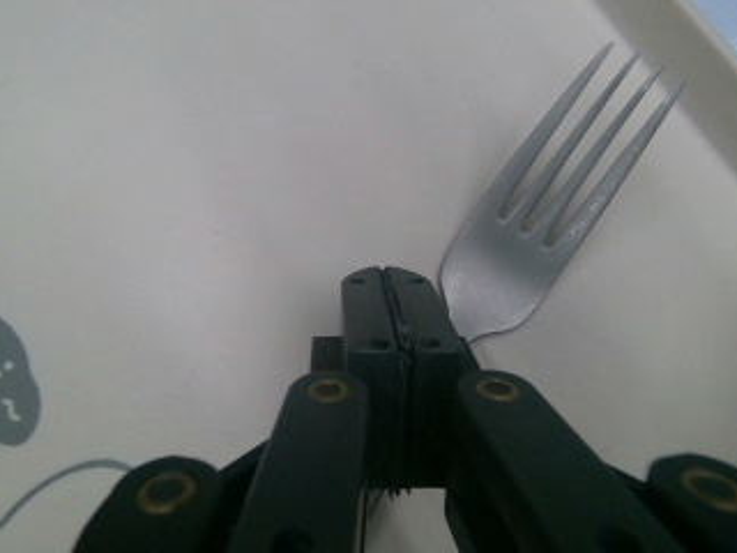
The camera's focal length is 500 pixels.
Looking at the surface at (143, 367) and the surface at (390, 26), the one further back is the surface at (390, 26).
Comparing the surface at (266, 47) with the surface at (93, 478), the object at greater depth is the surface at (266, 47).
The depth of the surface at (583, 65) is 5.3 inches.
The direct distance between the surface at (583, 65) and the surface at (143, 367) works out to 5.2 inches.
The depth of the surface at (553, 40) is 5.3 inches.
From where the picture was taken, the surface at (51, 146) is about 4.7 inches away.
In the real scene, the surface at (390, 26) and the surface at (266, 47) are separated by 1.3 inches, point to point.
